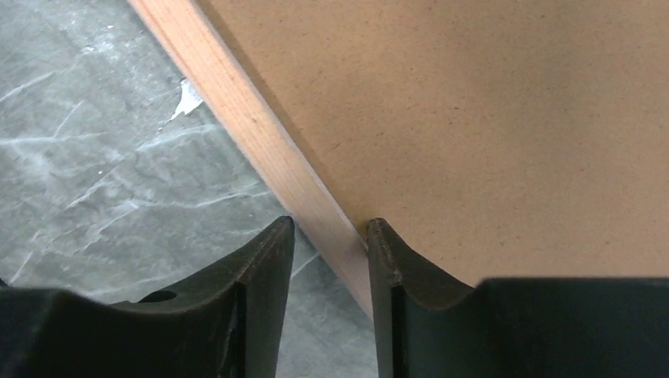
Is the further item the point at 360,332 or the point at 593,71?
the point at 360,332

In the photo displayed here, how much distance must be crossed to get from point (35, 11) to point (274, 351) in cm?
13.6

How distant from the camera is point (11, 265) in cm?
16.1

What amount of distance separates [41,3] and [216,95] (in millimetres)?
66

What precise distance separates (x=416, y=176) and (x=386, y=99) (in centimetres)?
3.2

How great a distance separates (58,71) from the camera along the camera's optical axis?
0.447ft

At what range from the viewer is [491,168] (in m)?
0.15

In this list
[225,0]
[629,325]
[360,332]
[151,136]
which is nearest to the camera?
[629,325]

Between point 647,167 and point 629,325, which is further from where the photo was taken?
point 647,167

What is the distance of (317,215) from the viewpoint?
0.484 ft

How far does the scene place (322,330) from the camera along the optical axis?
184mm

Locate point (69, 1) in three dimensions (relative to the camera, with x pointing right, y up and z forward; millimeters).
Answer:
(-88, 63, 129)

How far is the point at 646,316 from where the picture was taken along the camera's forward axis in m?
0.03

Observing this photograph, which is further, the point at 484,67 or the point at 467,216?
the point at 467,216

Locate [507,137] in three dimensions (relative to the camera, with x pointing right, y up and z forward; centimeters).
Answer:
(6.6, 2.0, 14.5)

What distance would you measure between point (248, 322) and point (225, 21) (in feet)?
0.31

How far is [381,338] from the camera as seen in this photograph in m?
0.10

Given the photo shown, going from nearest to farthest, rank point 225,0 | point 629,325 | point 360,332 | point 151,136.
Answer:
point 629,325, point 225,0, point 151,136, point 360,332

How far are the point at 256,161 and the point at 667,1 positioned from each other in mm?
157

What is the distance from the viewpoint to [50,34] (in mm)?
132

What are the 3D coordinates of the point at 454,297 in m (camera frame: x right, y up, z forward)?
(0.022, -0.020, 0.073)

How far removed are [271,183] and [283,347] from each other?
0.288ft

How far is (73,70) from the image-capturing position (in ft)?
0.45
